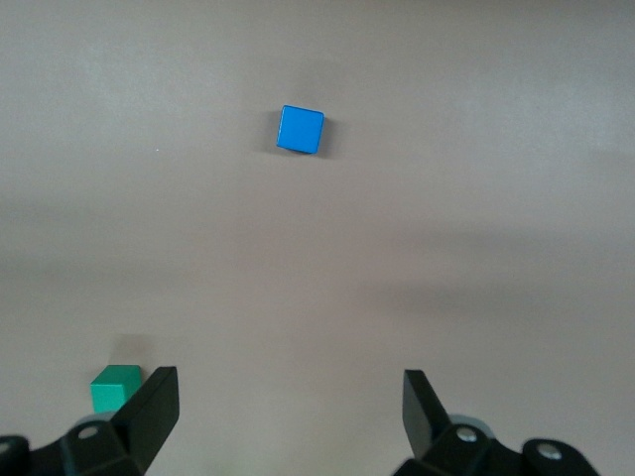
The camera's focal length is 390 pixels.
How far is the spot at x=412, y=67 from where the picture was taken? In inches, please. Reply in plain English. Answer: The spot at x=412, y=67 has a depth from the camera of 19.1in.
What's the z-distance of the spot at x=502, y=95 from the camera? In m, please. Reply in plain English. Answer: The distance between the lens and the spot at x=502, y=95 is 0.495m.
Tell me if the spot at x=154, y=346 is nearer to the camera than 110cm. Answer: yep
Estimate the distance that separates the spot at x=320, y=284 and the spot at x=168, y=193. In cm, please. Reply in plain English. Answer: The 3D distance between the spot at x=320, y=284 and the spot at x=168, y=193 comes to 24.7cm.
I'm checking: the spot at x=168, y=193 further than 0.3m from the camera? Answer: yep
